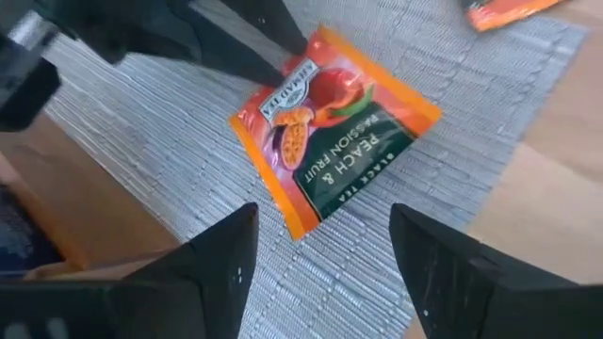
* **the point at 301,136 camera depth (centimeters):** 13
* **the point at 576,281 z-depth (centimeters):** 9
* **the point at 460,170 depth value (centimeters):** 11
